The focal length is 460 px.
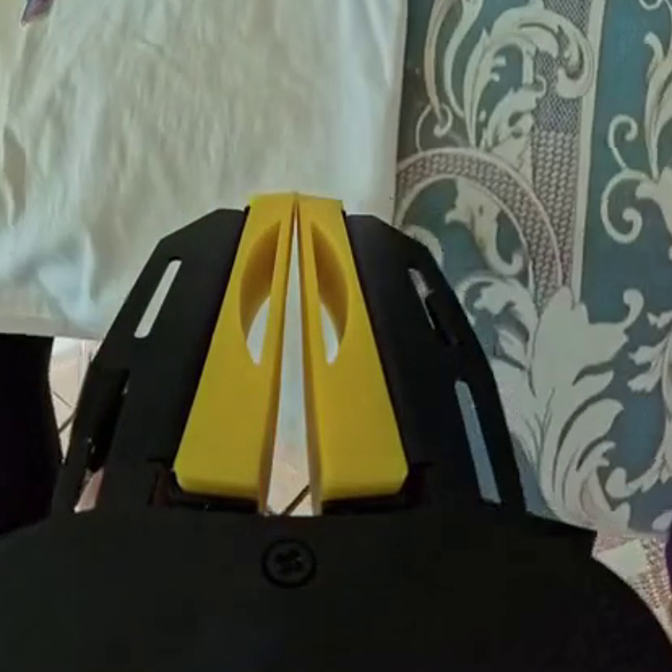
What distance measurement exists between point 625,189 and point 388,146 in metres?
0.140

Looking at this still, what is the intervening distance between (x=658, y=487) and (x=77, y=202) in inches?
20.10

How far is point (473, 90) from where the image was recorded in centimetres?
23.4

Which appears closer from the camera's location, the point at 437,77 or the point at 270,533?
the point at 270,533

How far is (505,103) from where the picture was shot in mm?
229

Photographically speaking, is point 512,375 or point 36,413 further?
point 36,413

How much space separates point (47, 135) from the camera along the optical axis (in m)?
0.385

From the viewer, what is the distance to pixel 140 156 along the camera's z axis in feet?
1.094

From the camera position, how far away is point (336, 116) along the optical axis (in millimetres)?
263

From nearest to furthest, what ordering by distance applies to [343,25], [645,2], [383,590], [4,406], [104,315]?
[383,590] < [645,2] < [343,25] < [104,315] < [4,406]

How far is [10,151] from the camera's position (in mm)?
421

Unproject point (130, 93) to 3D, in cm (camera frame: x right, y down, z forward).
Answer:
(-17.6, -20.1, 32.5)

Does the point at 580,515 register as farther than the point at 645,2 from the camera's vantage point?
Yes

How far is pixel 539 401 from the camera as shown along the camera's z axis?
25.9 centimetres

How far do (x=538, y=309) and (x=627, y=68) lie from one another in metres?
0.144

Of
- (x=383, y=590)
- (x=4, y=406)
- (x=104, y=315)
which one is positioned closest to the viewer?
(x=383, y=590)

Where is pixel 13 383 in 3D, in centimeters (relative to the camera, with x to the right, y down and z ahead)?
(-44.6, 9.2, 55.4)

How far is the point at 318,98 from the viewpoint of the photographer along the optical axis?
26.5cm

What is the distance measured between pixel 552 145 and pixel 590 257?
65mm

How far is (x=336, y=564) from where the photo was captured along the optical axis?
55mm

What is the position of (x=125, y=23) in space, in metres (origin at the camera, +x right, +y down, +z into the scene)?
(-0.189, -0.271, 0.314)

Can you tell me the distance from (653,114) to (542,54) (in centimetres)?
7.2

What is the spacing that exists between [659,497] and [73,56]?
0.609m
